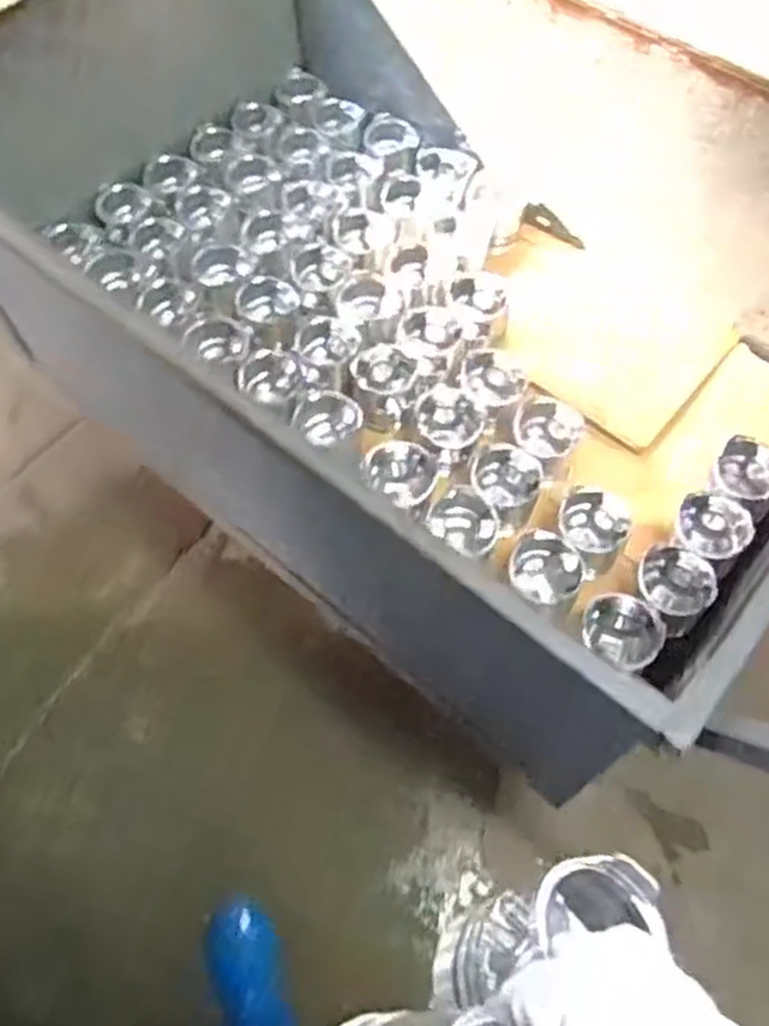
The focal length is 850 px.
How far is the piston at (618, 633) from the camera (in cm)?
98.7
